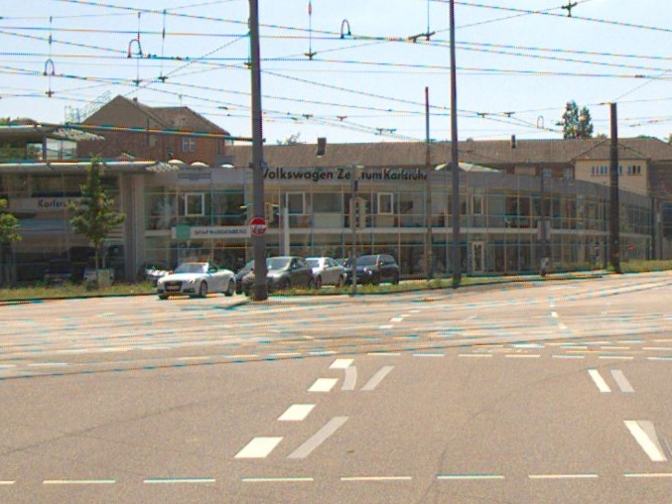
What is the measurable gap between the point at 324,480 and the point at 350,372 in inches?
370

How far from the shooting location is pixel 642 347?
25068 millimetres

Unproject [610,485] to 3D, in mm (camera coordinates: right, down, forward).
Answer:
(1919, 1556, 11088)

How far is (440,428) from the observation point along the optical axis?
48.9ft

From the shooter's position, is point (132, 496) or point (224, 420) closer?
point (132, 496)

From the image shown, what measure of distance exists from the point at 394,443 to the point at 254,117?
43113 millimetres

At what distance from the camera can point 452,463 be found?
1236 centimetres

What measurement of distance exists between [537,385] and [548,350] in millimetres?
5375

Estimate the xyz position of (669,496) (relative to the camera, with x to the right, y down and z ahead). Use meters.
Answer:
(2.23, 1.56, 10.57)

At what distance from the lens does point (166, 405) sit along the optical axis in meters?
17.2

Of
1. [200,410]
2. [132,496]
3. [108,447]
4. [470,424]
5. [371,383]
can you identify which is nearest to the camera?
[132,496]

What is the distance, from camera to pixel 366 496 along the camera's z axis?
10.7m

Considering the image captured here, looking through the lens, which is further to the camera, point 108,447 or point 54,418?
point 54,418

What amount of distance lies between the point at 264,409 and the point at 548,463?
5.09 m

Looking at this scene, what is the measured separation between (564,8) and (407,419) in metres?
15.1

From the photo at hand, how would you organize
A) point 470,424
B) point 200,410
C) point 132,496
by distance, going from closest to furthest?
point 132,496, point 470,424, point 200,410

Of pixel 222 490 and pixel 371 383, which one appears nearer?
pixel 222 490

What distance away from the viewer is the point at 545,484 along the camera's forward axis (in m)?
11.1

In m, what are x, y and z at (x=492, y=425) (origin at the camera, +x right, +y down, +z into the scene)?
(1.47, 1.55, 14.98)

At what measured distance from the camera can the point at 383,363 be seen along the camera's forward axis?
72.7ft

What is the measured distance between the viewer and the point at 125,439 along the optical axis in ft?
46.5

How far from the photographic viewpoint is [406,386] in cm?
1903

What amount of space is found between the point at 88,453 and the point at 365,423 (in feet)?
10.1
